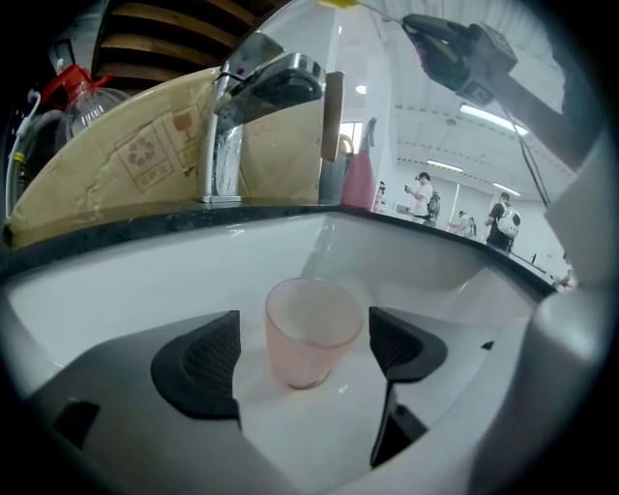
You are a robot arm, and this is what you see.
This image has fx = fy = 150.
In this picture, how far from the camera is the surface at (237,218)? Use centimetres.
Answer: 12.4 cm.
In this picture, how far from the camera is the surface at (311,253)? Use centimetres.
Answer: 26.7 cm.
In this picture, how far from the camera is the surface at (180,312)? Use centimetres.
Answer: 9.4 cm.
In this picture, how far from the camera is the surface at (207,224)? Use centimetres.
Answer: 10.3 cm.
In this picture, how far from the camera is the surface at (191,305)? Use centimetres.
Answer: 10.3 cm.
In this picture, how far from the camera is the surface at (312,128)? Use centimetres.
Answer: 27.9 cm.
